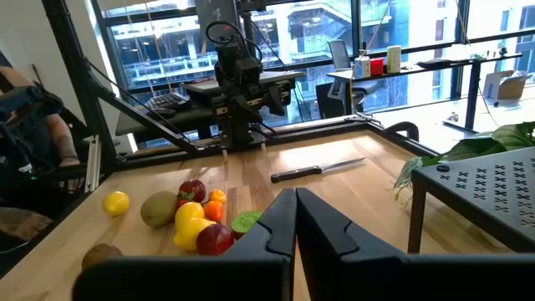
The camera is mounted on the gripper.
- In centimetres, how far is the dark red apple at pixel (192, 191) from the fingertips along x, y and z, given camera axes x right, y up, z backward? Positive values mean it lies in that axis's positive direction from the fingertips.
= (-15.3, -5.3, -37.0)
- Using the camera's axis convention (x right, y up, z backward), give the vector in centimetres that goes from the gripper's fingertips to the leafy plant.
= (23.4, 3.1, -16.5)
